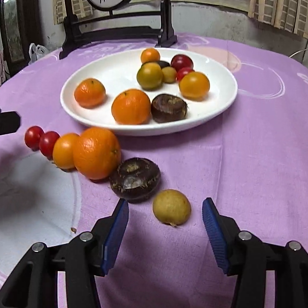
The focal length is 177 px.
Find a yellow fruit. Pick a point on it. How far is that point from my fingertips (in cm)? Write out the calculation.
Where the fingertips would meet: at (168, 206), depth: about 12.9 cm
Yellow fruit: at (171, 206), depth: about 12.1 cm
Forward = object depth - fingertip depth = 12.1 - 12.9 = -0.8 cm
Right of the fingertips: about 0.2 cm
Down from the fingertips: about -0.2 cm
Distance = sqrt(forward^2 + right^2 + down^2) = sqrt((-0.8)^2 + 0.2^2 + (-0.2)^2) = 0.8 cm
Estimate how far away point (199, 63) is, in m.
0.285
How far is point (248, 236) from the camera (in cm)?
7.4
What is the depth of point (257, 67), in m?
0.308
